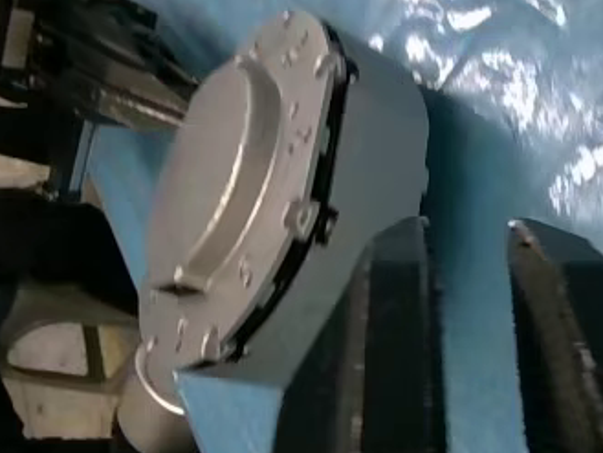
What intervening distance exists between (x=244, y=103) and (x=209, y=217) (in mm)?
26

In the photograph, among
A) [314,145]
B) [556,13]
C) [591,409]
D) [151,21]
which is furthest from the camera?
[151,21]

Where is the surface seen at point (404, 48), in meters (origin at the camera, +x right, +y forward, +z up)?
(0.030, 0.210, 0.053)

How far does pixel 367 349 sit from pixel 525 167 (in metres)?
0.109

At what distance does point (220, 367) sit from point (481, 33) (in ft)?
0.350

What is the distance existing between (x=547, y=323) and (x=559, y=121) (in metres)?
0.099

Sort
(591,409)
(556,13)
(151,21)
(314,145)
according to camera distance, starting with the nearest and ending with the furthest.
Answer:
1. (591,409)
2. (314,145)
3. (556,13)
4. (151,21)

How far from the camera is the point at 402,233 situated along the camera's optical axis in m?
0.092

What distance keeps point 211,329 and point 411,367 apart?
9.5cm

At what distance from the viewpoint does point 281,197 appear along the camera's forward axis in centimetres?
15.1

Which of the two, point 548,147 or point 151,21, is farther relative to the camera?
point 151,21

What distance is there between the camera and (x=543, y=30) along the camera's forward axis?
0.171 metres

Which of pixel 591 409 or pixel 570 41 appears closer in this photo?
pixel 591 409

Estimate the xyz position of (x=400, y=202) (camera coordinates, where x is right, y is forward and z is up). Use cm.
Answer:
(2.2, 15.7, 0.5)

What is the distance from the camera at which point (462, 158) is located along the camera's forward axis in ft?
0.597

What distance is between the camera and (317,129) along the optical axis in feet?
0.483

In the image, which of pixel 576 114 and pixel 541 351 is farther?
pixel 576 114

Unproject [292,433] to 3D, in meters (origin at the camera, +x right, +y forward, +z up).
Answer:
(-0.001, 0.067, -0.018)

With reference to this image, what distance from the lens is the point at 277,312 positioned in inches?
5.99

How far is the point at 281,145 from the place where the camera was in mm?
158

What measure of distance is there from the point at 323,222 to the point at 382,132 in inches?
0.96

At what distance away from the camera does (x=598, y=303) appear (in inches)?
2.85

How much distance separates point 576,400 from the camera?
6.5 cm
